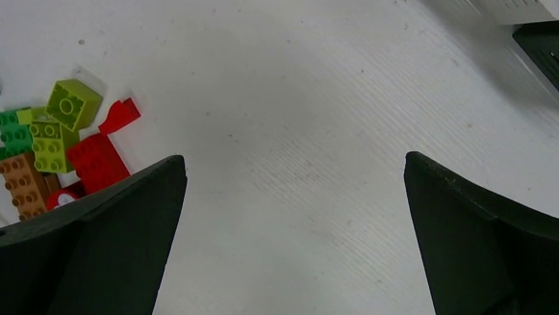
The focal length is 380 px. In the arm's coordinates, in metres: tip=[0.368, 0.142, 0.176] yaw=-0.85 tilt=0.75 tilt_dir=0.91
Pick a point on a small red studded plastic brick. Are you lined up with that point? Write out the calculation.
Small red studded plastic brick: pixel (97, 163)
Spot straight below the gripper: (335, 111)
Gap right in the picture ≈ -0.200 m
Gap up in the picture ≈ -0.044 m
Picture right, in the arm's axes = (cos(yaw), sin(yaw)) = (cos(-0.85), sin(-0.85)) = (0.660, -0.751)
Picture up, in the arm's axes = (-sin(yaw), cos(yaw)) = (0.751, 0.660)
Move = gap right * picture right + gap up * picture up = -0.200 * (0.660, -0.751) + (-0.044) * (0.751, 0.660) = (-0.165, 0.121) m
Target = tip + move = (0.368, 0.142) + (-0.165, 0.121) = (0.203, 0.263) m
Length of the move = sqrt((-0.165)^2 + 0.121^2) = 0.205 m
Lined up (within 0.02 m)? 0.205 >= 0.02, so no
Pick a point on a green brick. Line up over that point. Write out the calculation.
Green brick: pixel (73, 104)
Spot straight below the gripper: (335, 111)
Gap right in the picture ≈ -0.217 m
Gap up in the picture ≈ 0.006 m
Picture right, in the arm's axes = (cos(yaw), sin(yaw)) = (cos(-0.85), sin(-0.85)) = (0.660, -0.751)
Picture up, in the arm's axes = (-sin(yaw), cos(yaw)) = (0.751, 0.660)
Move = gap right * picture right + gap up * picture up = -0.217 * (0.660, -0.751) + 0.006 * (0.751, 0.660) = (-0.139, 0.167) m
Target = tip + move = (0.368, 0.142) + (-0.139, 0.167) = (0.229, 0.309) m
Length of the move = sqrt((-0.139)^2 + 0.167^2) = 0.217 m
Lined up before moving (within 0.02 m)? 0.217 >= 0.02, so no
